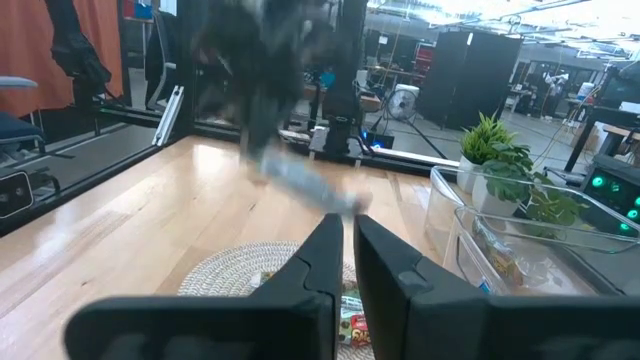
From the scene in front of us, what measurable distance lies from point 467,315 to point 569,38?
5105 mm

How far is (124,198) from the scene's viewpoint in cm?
45.8

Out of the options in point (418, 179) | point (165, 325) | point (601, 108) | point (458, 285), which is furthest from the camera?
point (601, 108)

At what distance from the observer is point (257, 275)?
0.349m

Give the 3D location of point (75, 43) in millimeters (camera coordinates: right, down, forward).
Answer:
(-517, -293, 685)

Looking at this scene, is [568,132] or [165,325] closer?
[165,325]

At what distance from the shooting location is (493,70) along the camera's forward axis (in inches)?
152.12

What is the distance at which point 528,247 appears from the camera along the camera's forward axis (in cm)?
47.7

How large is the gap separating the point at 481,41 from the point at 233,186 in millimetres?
4202

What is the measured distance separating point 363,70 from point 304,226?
0.406 m

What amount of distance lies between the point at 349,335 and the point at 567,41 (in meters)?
4.961

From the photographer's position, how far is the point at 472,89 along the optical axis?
12.971 feet

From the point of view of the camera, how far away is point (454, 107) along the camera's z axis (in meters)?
4.034

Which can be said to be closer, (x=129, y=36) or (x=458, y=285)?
(x=458, y=285)

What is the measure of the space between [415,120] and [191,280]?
4.221 metres

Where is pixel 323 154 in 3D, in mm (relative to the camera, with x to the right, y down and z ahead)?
(13, -61, 750)

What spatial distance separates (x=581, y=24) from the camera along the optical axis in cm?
375.4

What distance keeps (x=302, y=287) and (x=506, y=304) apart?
3.6 cm

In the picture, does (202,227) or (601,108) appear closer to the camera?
(202,227)

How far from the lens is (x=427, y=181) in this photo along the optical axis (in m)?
0.741

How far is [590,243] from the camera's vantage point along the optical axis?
421 millimetres

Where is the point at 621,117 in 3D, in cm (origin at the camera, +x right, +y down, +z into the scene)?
(251.2, -52.3, 265.6)

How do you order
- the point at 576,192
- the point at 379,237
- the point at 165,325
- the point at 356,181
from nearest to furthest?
1. the point at 165,325
2. the point at 379,237
3. the point at 576,192
4. the point at 356,181
